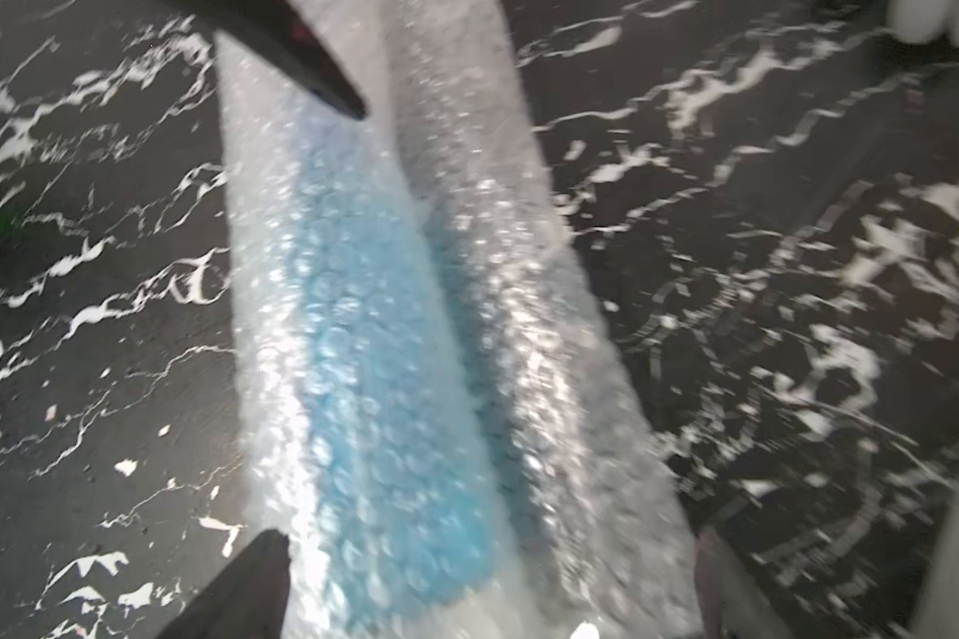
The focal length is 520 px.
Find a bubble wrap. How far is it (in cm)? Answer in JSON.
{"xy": [458, 478], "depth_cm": 16.4}
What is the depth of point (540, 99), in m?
0.265
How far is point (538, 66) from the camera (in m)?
0.272
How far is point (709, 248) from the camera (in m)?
0.228
